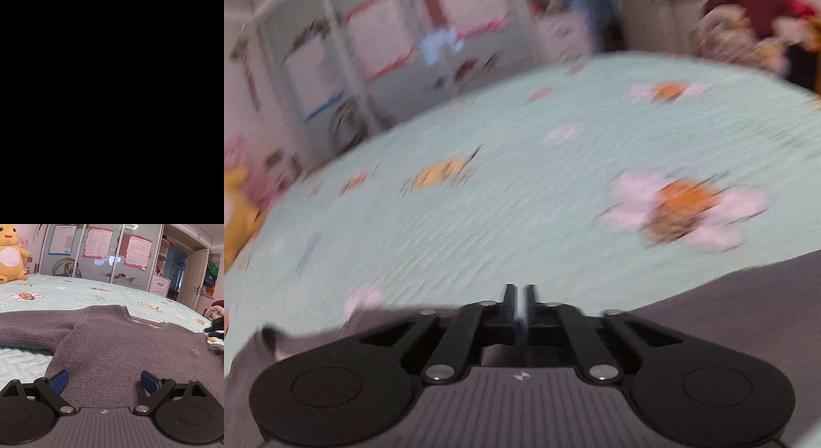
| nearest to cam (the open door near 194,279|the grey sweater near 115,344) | grey sweater |
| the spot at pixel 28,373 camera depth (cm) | 12.5 |
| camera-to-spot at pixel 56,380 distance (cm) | 10.3 |
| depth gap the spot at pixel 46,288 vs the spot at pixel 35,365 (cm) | 42.1 |
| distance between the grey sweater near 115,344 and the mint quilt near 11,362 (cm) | 16.0 |
